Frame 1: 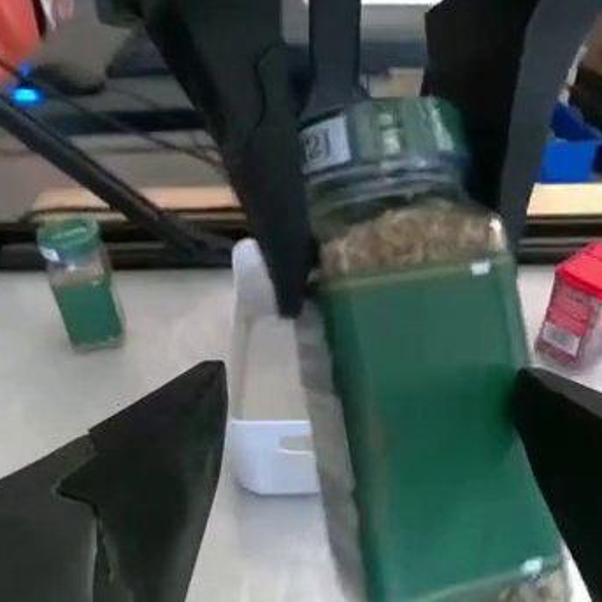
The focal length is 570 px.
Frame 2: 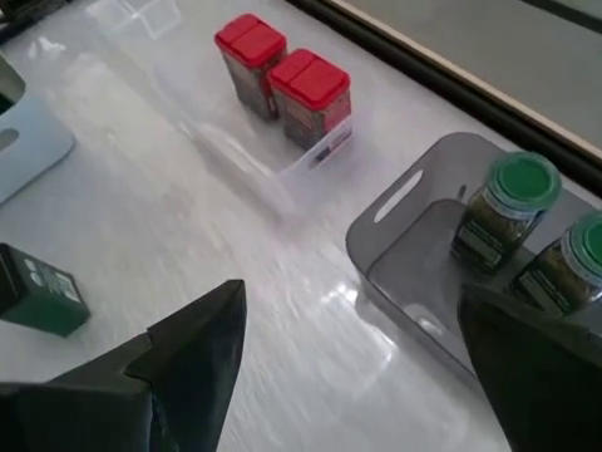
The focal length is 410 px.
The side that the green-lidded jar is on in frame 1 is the left.
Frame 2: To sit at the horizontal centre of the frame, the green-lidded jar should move left.
